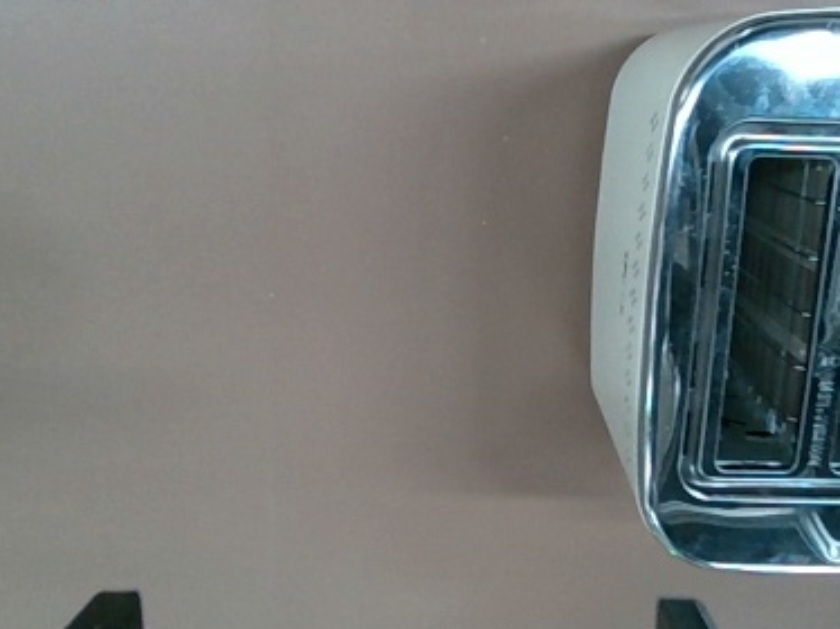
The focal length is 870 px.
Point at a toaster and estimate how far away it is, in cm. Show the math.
Pixel: (816, 317)
Edges: (780, 570), (831, 10)
Size in the image = √((831 − 780)² + (570 − 10)²) = 562 px
True size ≈ 24.5 cm
Distance from the camera = focal length × true size / size in the image = 870 × 24.5 / 562 = 37.9 cm
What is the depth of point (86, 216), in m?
0.533
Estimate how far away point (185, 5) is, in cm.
50.2
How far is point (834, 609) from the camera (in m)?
0.608
